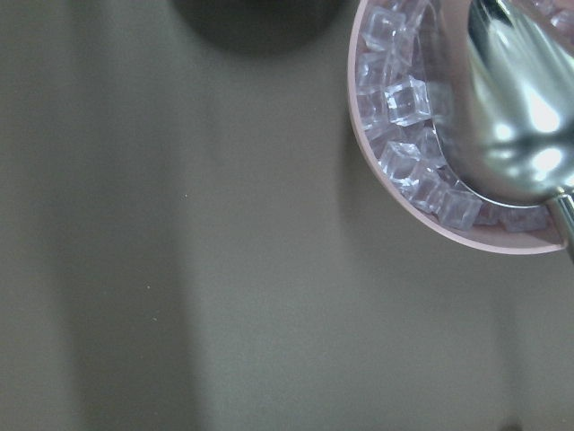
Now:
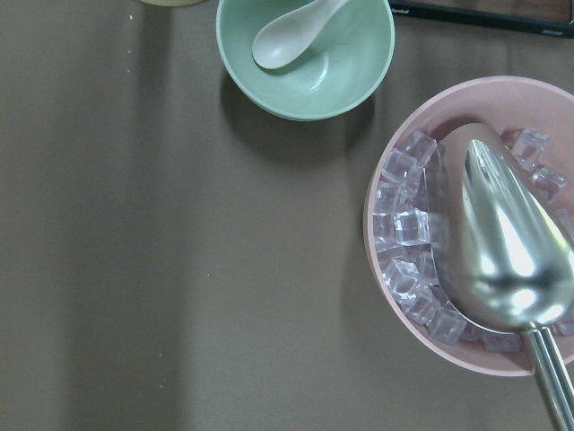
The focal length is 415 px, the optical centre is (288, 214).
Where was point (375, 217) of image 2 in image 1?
[363, 98]
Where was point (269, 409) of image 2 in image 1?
[275, 329]
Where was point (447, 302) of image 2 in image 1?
[457, 181]
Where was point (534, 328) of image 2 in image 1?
[562, 193]
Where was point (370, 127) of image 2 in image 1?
out of view
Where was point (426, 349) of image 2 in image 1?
[440, 246]
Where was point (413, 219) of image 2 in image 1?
[408, 93]
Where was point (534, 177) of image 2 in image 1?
[554, 22]
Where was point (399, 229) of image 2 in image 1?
[393, 107]
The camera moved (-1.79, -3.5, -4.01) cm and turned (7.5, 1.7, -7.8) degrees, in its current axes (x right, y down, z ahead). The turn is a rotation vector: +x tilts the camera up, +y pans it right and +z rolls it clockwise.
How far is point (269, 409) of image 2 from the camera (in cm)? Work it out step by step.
Match in image 1: (275, 329)
Lens distortion: small
With the camera's turn undone = (275, 329) rotated by (-7.5, -1.7, 7.8) degrees = (242, 386)
Parallax in x = 242 - 269 = -27 px
Pixels from centre = 242 - 288 = -46 px
Depth = (focal length · move right - pixels from centre · move ahead) / parallax = (415 · (-1.79) - (-46) · (-4.01)) / (-27) = (-742.85 - 184.46) / (-27) = -927.31 / (-27) = 34.3 cm
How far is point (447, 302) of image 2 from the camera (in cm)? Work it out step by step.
Match in image 1: (457, 181)
Lens distortion: small
With the camera's turn undone = (457, 181) rotated by (-7.5, -1.7, 7.8) degrees = (442, 258)
Parallax in y = 258 - 302 = -44 px
Pixels from centre = 258 - 214 = 44 px
Depth = (focal length · move down - pixels from centre · move ahead) / parallax = (415 · (-3.5) - 44 · (-4.01)) / (-44) = (-1452.5 - (-176.44)) / (-44) = -1276.06 / (-44) = 29.0 cm
